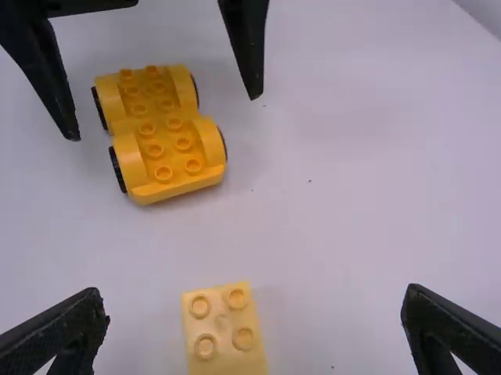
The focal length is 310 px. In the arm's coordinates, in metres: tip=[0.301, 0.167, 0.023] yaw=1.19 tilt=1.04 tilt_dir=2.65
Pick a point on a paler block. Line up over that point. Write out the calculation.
Paler block: pixel (225, 345)
Spot straight below the gripper: (235, 327)
Gap right in the image ~ -0.004 m
Gap up in the image ~ -0.007 m
Image right, in the arm's axes = (cos(yaw), sin(yaw)) = (cos(1.19), sin(1.19)) = (0.372, 0.928)
Image up, in the arm's axes = (-sin(yaw), cos(yaw)) = (-0.928, 0.372)
Move = gap right * image right + gap up * image up = -0.004 * (0.372, 0.928) + (-0.007) * (-0.928, 0.372) = (0.005, -0.006) m
Target = tip + move = (0.301, 0.167) + (0.005, -0.006) = (0.306, 0.161) m
Length of the move = sqrt(0.005**2 + (-0.006)**2) = 0.008 m
Lined up before moving (within 0.02 m)? 0.008 < 0.02, so yes
